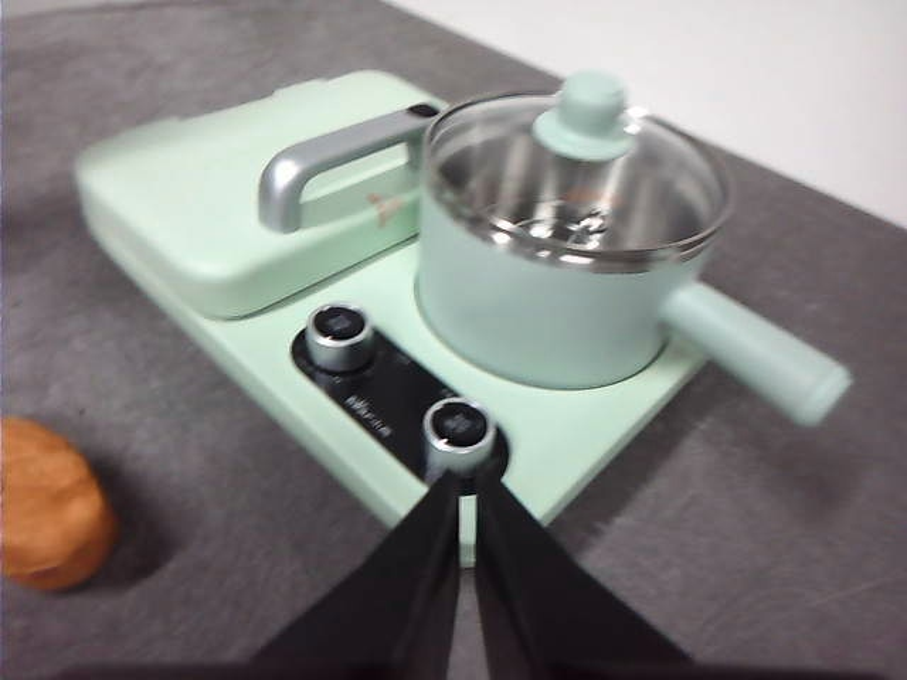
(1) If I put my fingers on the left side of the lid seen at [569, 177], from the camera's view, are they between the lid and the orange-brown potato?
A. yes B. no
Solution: A
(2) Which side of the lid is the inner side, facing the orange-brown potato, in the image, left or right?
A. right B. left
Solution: B
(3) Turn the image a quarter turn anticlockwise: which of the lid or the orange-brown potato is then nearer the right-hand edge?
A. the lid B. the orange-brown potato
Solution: B
